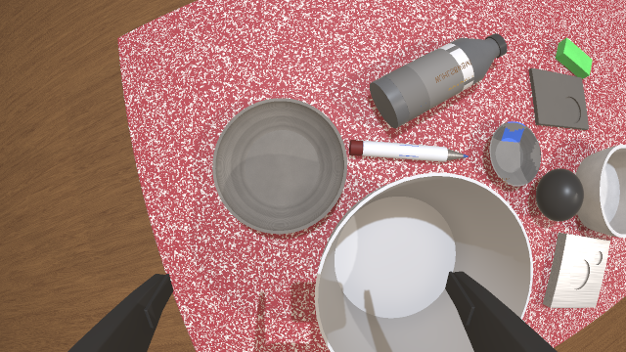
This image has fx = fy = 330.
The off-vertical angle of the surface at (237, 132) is 41°.
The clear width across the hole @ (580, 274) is 4 centimetres.
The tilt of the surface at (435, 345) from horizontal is 84°.
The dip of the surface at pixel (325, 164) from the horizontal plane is 38°.
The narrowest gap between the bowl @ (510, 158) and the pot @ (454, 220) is 8 centimetres.
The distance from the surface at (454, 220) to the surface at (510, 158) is 12 centimetres.
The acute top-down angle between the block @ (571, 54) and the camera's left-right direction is 29°.
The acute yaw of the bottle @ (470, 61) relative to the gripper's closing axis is 29°.
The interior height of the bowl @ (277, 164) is 3 centimetres.
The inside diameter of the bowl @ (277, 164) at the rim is 14 centimetres.
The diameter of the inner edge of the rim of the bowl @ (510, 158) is 8 centimetres.
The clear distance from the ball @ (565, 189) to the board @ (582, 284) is 3 centimetres.
